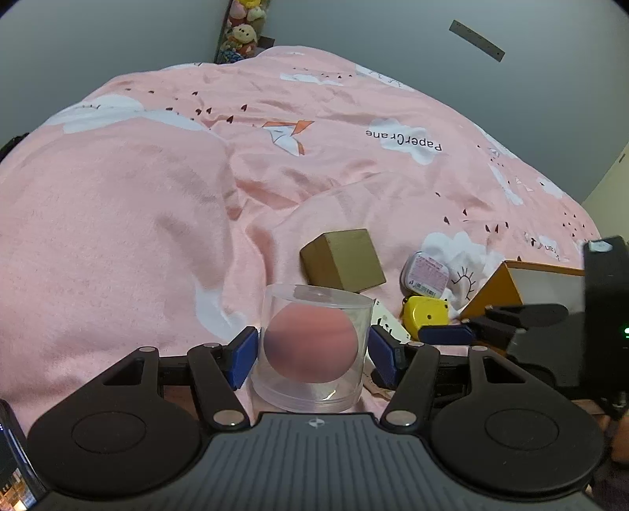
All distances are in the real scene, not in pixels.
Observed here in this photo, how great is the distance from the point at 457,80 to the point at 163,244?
216.6cm

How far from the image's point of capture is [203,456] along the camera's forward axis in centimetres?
4.6

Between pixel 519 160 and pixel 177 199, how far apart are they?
4.597 ft

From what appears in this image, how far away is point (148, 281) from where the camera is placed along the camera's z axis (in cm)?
12.6

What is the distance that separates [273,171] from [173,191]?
174 mm

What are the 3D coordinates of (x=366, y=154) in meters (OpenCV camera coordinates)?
(0.082, -0.175, 0.451)

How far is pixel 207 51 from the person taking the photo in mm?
1487

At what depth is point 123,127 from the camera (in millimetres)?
169

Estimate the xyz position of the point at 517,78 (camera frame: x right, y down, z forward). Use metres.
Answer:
(1.432, -1.297, 1.396)

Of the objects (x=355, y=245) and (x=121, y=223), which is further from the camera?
(x=355, y=245)

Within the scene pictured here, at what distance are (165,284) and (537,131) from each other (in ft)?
8.245

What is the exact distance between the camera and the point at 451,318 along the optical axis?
32.6 centimetres

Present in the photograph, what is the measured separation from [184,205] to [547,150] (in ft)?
8.457

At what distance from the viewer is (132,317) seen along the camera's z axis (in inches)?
4.34

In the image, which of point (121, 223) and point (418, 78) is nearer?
point (121, 223)

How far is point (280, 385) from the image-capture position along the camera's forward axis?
0.403 feet

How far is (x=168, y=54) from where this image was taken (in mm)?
1146

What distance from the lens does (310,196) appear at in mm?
342

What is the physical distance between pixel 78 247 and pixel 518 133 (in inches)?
97.25

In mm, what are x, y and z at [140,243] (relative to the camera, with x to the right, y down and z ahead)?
(-90, -9, 132)

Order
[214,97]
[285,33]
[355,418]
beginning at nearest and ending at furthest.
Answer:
1. [355,418]
2. [214,97]
3. [285,33]

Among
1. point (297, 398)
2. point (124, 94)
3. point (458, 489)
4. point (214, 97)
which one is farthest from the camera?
point (214, 97)

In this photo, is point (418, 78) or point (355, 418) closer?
point (355, 418)
